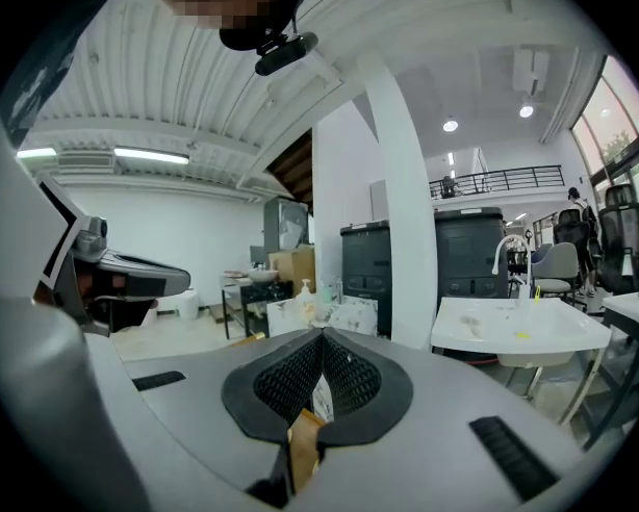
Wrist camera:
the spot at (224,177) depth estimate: 2.9 meters
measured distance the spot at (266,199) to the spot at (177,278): 4.0 meters
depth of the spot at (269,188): 3.3 meters
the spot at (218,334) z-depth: 1.9 meters
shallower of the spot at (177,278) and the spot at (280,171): The spot at (177,278)
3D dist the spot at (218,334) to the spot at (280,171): 2.9 meters
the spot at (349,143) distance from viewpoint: 1.9 meters
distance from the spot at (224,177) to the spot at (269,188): 1.0 meters
